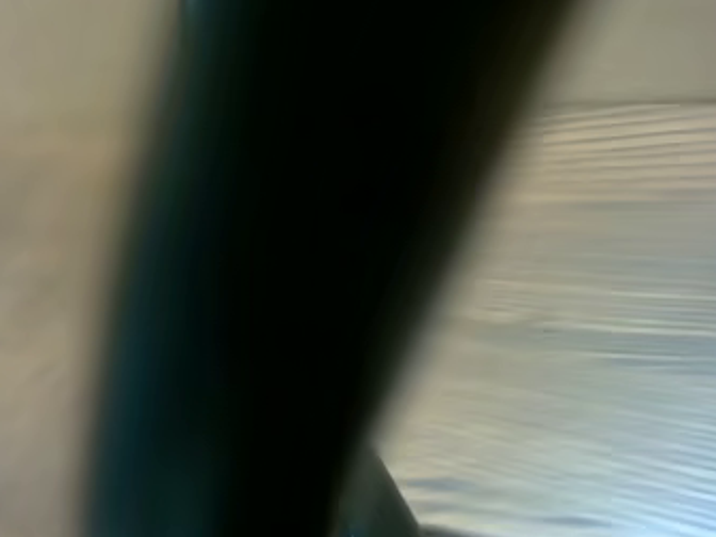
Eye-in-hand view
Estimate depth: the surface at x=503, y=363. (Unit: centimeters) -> roughly 40.3 cm
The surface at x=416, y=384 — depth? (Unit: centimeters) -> roughly 42.0 cm
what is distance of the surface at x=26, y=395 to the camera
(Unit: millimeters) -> roughly 563 mm
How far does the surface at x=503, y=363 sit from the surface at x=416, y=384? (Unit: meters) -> roughly 0.054 m
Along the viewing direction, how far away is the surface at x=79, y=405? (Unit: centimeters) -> roughly 53.1 cm
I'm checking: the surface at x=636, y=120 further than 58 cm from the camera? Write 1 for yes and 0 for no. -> 0
